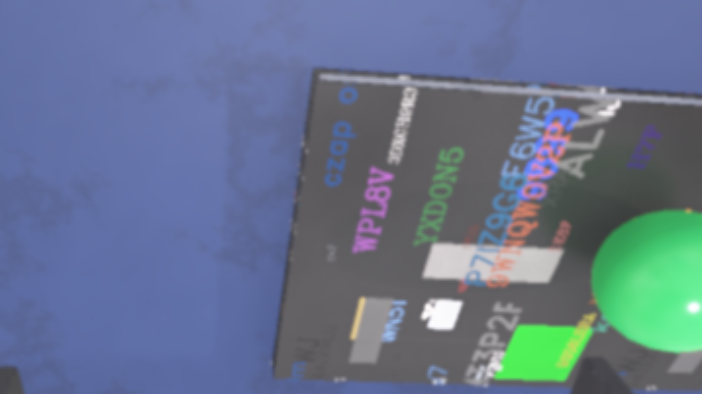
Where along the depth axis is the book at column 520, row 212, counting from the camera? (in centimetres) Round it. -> about 21 cm
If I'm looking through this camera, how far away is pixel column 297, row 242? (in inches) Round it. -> about 8 in
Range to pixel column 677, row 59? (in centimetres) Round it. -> about 20 cm
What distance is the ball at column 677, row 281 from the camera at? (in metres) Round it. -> about 0.18 m
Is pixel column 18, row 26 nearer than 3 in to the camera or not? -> no
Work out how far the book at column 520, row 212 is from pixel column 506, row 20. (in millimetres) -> about 60 mm
